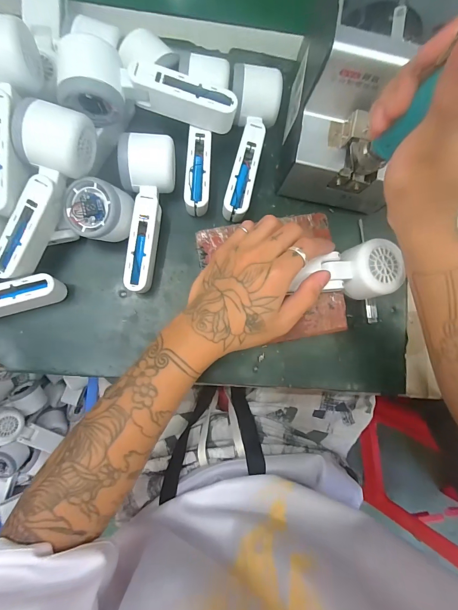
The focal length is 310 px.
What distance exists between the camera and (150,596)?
0.820ft

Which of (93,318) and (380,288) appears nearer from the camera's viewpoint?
(380,288)

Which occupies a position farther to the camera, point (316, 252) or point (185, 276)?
point (185, 276)

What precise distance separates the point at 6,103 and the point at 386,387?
478 millimetres

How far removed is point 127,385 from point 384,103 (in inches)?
11.71

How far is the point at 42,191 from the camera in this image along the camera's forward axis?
282 millimetres

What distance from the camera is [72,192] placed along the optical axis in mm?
305

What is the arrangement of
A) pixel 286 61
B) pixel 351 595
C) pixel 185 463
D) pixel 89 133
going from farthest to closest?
pixel 185 463 → pixel 286 61 → pixel 89 133 → pixel 351 595

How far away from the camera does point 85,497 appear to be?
0.858ft

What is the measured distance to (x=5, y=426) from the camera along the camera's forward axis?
1.963ft

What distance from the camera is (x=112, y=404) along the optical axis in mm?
281

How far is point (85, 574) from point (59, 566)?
20 millimetres

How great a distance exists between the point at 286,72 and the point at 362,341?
1.147ft

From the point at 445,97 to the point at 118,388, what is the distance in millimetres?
308

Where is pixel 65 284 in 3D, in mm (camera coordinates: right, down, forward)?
(-181, -23, 345)

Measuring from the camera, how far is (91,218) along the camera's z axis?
0.308m

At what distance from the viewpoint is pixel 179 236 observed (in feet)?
1.198

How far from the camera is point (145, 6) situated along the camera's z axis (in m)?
0.867

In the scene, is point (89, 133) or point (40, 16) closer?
point (89, 133)

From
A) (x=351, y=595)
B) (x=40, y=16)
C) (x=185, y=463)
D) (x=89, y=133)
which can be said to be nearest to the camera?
(x=351, y=595)

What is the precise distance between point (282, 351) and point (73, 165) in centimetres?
28.5

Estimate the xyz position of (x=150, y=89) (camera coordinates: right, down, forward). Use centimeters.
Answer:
(-7.5, -20.4, 29.5)

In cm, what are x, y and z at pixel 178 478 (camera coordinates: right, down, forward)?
(-6.9, 23.6, 42.9)
